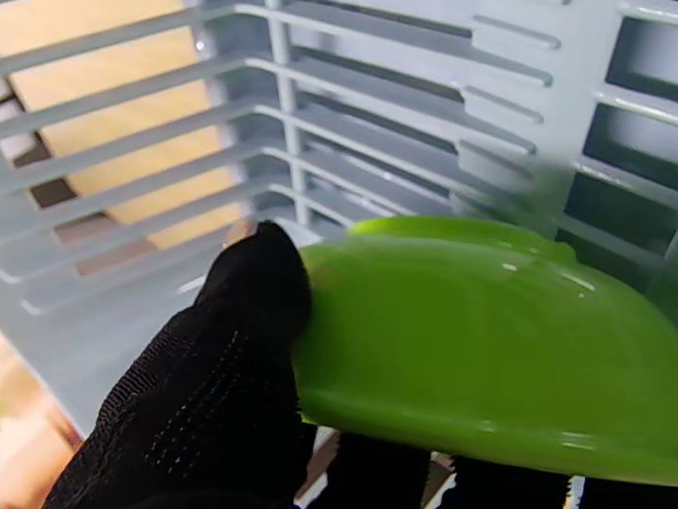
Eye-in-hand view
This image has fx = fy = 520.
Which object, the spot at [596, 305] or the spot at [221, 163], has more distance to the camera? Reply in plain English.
Comparing how far the spot at [596, 305] and the spot at [221, 163] are from the camera, the farther is the spot at [221, 163].
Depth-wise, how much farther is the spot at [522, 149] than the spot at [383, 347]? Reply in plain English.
The depth offset of the spot at [522, 149] relative to the spot at [383, 347] is 0.063 m.
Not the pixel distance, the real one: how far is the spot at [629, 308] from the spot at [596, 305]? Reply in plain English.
The spot at [629, 308] and the spot at [596, 305] sit about 0.009 m from each other.
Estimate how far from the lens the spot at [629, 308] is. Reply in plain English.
From the viewpoint of this photo, the spot at [629, 308] is 0.111 m away.
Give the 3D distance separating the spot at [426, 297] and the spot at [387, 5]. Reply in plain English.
The distance separating the spot at [426, 297] and the spot at [387, 5] is roughly 0.119 m.
